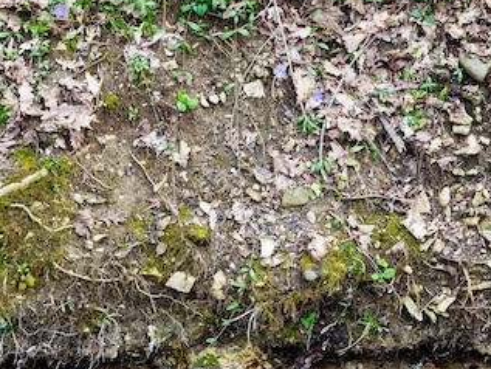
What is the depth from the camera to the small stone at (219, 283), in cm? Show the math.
Edge pixels: (221, 270), (216, 299)
Physical span across the view ≈ 22.7 cm
Span in the image = sqrt((221 - 216)^2 + (299 - 270)^2) = 29 px
Focal length ≈ 750 px
Depth = focal length * physical span / span in the image = 750 * 22.7 / 29 = 587.1 cm
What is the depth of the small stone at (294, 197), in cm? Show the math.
Edge pixels: (281, 197), (311, 197)
Physical span across the view ≈ 22.9 cm
Span in the image = 311 - 281 = 30 px
Depth = focal length * physical span / span in the image = 750 * 22.9 / 30 = 572.5 cm
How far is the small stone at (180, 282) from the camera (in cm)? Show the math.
Edge pixels: (168, 277), (193, 287)
Physical span across the view ≈ 19.8 cm
Span in the image = sqrt((193 - 168)^2 + (287 - 277)^2) = 27 px
Depth = focal length * physical span / span in the image = 750 * 19.8 / 27 = 550.0 cm
